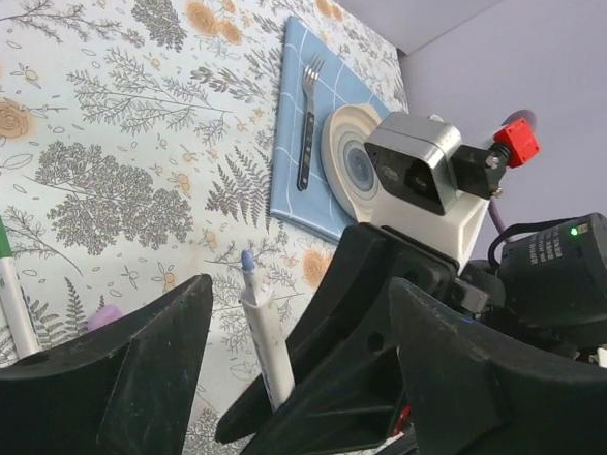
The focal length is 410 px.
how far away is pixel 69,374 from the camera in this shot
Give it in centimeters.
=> 6.0 centimeters from the camera.
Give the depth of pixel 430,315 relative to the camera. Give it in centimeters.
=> Maybe 10.2 centimeters.
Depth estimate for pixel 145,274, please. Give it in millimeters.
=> Its depth is about 332 millimeters.
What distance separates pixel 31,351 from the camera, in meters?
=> Its depth is about 0.251 meters.
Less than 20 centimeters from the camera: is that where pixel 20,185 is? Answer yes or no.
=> No.
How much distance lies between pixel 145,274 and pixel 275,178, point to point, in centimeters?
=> They're about 19.4 centimeters apart.
